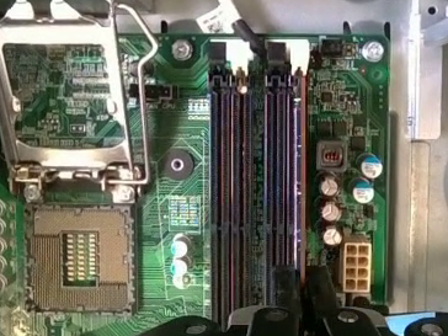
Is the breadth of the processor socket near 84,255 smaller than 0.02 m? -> no
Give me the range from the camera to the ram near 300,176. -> ~0.171 m
